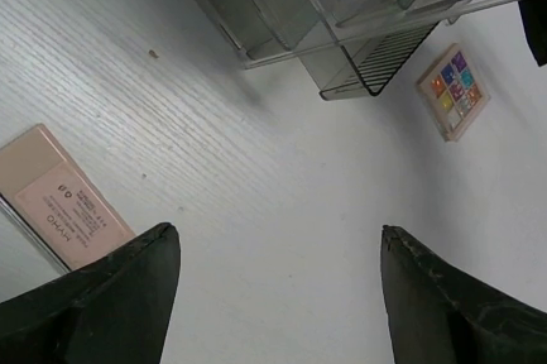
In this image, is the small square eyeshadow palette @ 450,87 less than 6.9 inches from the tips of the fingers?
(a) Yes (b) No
b
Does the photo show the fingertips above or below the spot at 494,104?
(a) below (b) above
a
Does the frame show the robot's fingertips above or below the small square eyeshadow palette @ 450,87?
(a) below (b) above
a
